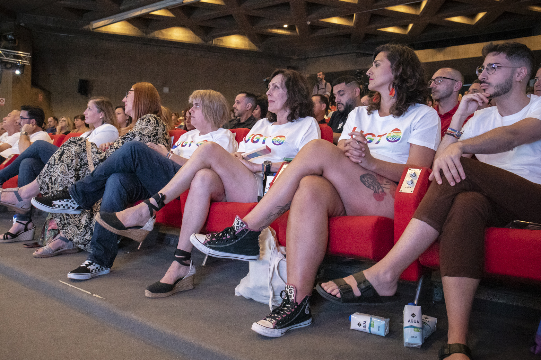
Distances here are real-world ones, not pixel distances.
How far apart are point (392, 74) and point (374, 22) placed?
767cm

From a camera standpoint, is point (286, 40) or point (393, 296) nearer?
point (393, 296)

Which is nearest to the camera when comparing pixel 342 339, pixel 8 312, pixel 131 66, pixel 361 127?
pixel 342 339

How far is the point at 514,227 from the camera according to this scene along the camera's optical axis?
4.69ft

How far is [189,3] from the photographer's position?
757 centimetres

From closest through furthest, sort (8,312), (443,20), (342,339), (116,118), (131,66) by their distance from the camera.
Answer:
1. (342,339)
2. (8,312)
3. (116,118)
4. (443,20)
5. (131,66)

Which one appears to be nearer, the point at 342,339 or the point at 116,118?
the point at 342,339

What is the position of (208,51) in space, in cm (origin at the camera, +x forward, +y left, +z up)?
(1078, 158, 326)

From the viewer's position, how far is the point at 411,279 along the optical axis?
1.48m

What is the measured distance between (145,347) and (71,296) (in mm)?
568

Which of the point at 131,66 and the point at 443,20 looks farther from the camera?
the point at 131,66

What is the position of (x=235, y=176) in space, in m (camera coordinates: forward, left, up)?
(2.01, 0.16, 0.02)

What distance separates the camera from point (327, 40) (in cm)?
1020

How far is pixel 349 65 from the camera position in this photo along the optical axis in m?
10.7

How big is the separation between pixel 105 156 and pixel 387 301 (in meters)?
1.76

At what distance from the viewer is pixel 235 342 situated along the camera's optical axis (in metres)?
1.32

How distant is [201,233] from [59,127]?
17.7 feet

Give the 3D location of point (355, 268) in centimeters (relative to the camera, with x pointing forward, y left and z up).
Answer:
(190, -37, -39)

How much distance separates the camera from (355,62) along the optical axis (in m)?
10.6

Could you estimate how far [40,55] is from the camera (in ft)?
31.5

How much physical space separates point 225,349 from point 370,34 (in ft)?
31.6

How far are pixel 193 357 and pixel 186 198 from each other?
94 centimetres

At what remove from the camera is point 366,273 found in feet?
4.52
